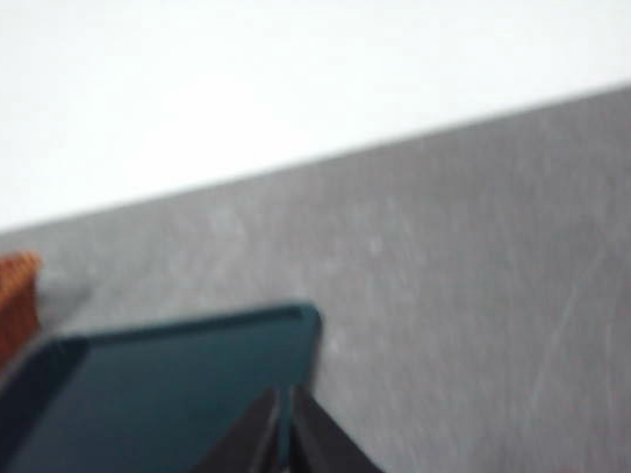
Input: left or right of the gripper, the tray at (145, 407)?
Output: left
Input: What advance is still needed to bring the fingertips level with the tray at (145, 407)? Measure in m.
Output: 0.206
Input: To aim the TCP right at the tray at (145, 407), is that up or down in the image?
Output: down
